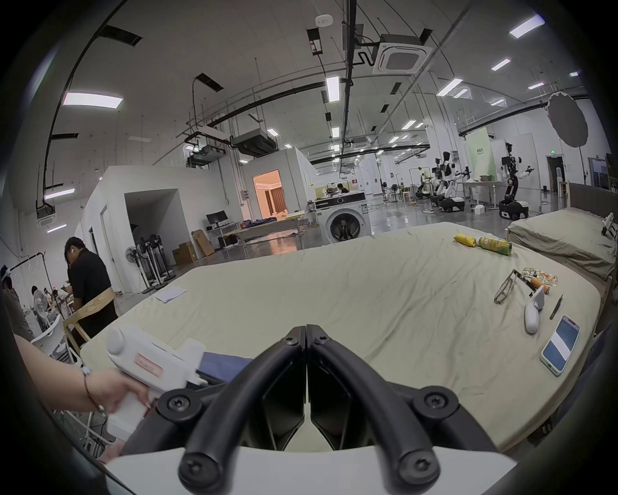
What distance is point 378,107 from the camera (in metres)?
6.793

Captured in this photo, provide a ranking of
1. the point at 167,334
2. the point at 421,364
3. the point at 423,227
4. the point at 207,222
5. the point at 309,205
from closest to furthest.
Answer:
the point at 421,364 < the point at 167,334 < the point at 423,227 < the point at 207,222 < the point at 309,205

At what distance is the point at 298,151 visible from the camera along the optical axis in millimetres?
6771

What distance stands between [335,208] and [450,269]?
5.322 feet

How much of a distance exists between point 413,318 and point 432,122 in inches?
302.28

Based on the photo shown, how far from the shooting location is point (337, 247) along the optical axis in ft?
3.416

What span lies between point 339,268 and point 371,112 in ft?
31.716

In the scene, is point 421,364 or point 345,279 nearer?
point 421,364

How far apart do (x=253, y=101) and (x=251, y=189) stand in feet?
11.673

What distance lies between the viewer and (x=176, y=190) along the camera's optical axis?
14.823 feet

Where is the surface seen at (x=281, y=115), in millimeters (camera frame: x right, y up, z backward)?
(-1329, 6236, -7139)

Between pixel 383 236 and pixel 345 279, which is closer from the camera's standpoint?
pixel 345 279

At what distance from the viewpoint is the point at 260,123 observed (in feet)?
23.474

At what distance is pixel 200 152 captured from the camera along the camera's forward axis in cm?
493.2

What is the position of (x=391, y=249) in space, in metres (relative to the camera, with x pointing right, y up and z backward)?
(0.382, -0.009, -0.792)

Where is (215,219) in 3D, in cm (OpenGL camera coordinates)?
(-314.0, 93.8, -557.4)

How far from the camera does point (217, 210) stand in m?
6.220

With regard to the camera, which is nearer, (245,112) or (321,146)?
(245,112)

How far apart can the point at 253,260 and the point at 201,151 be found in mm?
5959

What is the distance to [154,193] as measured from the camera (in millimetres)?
3867

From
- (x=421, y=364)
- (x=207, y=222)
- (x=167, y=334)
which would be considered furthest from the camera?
(x=207, y=222)

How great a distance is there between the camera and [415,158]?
6.740m

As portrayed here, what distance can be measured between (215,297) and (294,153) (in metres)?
6.945
